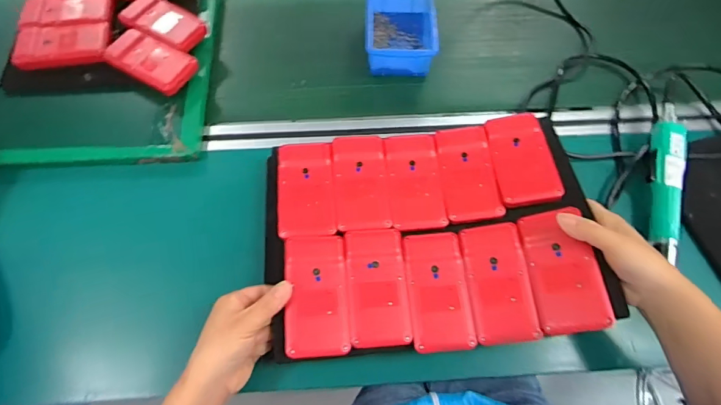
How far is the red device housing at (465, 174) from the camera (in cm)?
47.3
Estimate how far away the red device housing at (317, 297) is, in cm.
41.7
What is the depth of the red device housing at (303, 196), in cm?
46.3
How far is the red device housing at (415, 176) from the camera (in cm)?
47.3
